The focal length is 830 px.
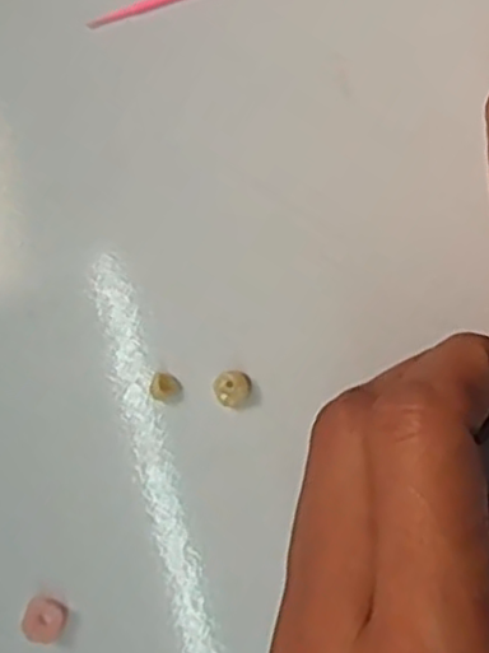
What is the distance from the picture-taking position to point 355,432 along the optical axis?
18.6cm

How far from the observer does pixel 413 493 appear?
0.549ft

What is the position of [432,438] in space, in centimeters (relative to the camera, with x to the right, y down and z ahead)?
(3.8, 2.2, 17.0)

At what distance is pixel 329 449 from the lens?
0.19 m

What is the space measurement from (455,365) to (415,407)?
0.052 ft

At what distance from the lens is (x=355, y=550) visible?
18.0 cm

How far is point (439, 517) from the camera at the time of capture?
0.542ft

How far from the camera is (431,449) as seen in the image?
0.17 metres

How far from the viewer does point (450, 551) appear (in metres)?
0.16

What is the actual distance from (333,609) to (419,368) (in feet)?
0.17

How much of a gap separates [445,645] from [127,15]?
0.661 feet

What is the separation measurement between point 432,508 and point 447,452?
0.01m

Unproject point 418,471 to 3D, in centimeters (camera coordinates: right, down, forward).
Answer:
(3.5, 2.8, 16.8)

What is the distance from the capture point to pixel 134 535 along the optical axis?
752 mm

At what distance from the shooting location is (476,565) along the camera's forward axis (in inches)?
6.46

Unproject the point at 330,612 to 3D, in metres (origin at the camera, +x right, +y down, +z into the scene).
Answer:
(0.018, 0.058, 0.179)
